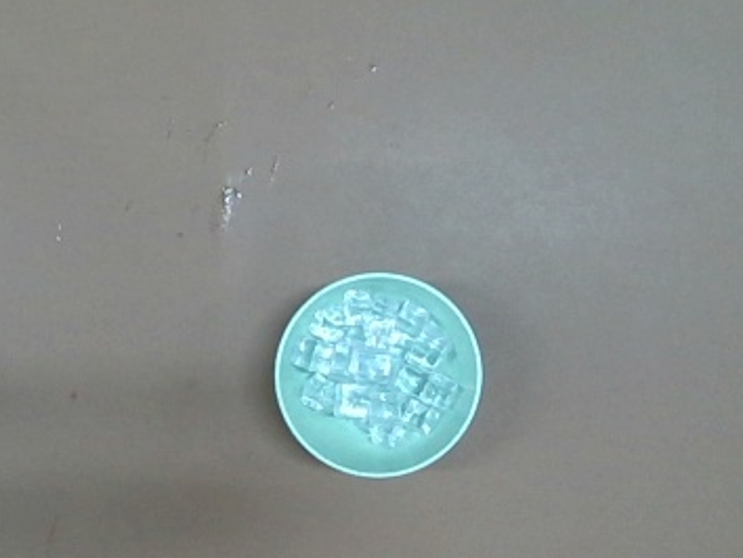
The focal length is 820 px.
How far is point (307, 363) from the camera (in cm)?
55.8
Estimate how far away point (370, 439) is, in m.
0.57
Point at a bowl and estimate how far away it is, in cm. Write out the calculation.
Pixel: (330, 439)
Endpoints: (276, 375), (481, 375)
Span in the image = 481 - 276 = 205 px
True span ≈ 13.7 cm
Depth = focal length × true span / span in the image = 820 × 13.7 / 205 = 54.8 cm
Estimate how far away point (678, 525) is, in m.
0.58
